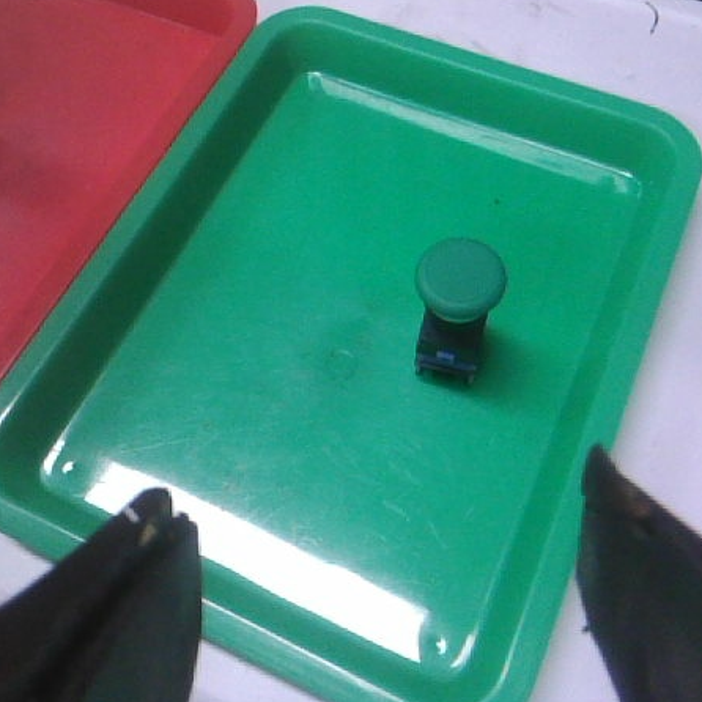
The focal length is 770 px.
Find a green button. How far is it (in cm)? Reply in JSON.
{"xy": [461, 274], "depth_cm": 31.9}
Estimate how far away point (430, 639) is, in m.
0.326
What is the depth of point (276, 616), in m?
0.325
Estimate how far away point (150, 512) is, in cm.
10.1
